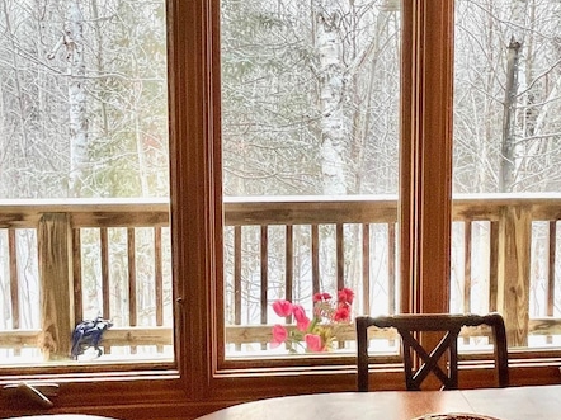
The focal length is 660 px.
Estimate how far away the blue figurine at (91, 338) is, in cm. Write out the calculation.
Edge pixels: (99, 316), (99, 356)
True size ≈ 12.9 cm
Size in the image = 356 - 316 = 40 px
Distance from the camera = focal length × true size / size in the image = 660 × 12.9 / 40 = 212.8 cm
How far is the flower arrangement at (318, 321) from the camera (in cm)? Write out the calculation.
Edge pixels: (270, 308), (353, 308)
True size ≈ 27.0 cm
Size in the image = 353 - 270 = 83 px
Distance from the camera = focal length × true size / size in the image = 660 × 27.0 / 83 = 214.7 cm
